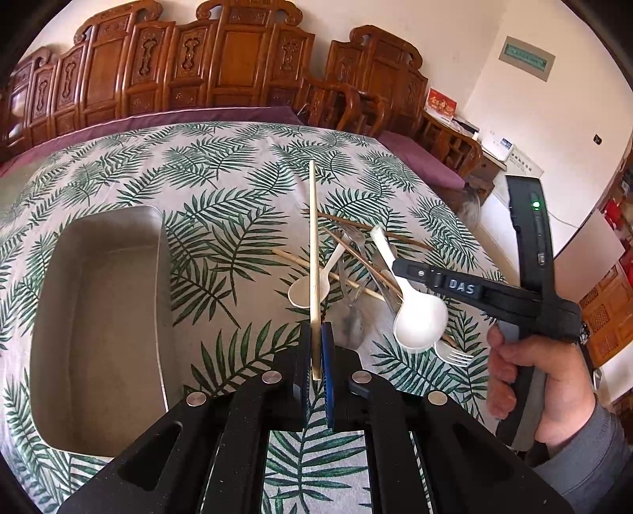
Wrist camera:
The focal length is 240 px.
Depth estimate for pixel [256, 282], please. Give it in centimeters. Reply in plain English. The estimated depth of pixel [256, 282] from the camera is 23.2 cm.
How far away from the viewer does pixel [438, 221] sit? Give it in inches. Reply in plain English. Pixel [438, 221] appears at a camera distance of 16.6 in.
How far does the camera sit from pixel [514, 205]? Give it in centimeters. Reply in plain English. The distance from the camera to pixel [514, 205] is 12.1 cm.
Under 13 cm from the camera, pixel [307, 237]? No
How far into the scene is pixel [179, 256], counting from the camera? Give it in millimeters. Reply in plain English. In camera coordinates, pixel [179, 256] has a depth of 225 mm.
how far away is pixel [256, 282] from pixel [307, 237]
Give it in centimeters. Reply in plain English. From pixel [307, 237] to pixel [256, 282] it is 9.3 cm.
